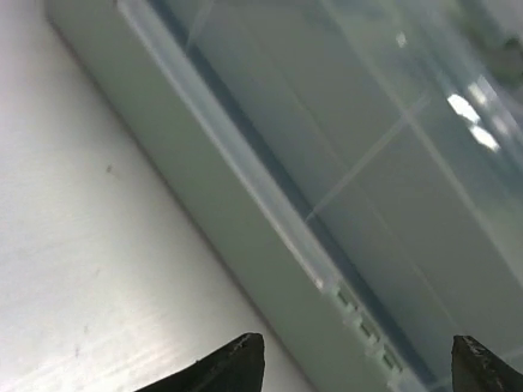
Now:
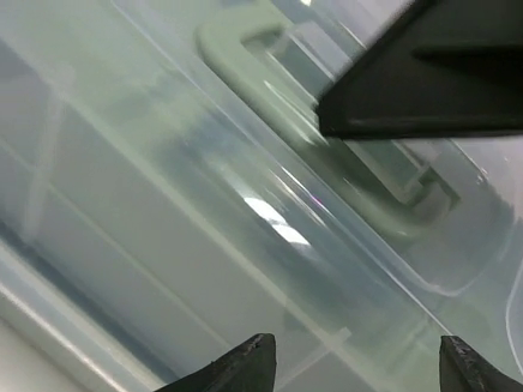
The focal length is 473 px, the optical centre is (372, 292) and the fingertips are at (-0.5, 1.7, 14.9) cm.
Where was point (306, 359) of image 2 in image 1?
[386, 134]
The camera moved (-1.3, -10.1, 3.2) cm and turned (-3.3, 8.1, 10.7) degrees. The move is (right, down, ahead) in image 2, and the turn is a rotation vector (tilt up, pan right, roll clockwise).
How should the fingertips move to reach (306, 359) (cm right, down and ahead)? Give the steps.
Match in image 1: (386, 134)
Lens distortion: small
Without the rotation = (386, 134) rotated by (3.3, -8.1, -10.7) degrees = (286, 108)
Disparity in y = 108 - 359 = -251 px
Pixels from centre = 108 - 292 = -184 px
Depth = (focal length * move down - pixels from centre * move ahead) / disparity = (473 * (-10.1) - (-184) * 3.2) / (-251) = (-4777.3 - (-588.8)) / (-251) = -4188.5 / (-251) = 16.7 cm
Right of the camera = (x - centre x) * depth / focal length = (306 - 372) * 16.7 / 473 = -2.3 cm
Down from the camera = (y - centre y) * depth / focal length = (359 - 292) * 16.7 / 473 = 2.4 cm
From the fingertips = (right, down, depth) - fingertips = (-2.3, 2.4, 16.7) - (-0.5, 1.7, 14.9) = (-1.8, 0.7, 1.8) cm
Between the fingers? maybe
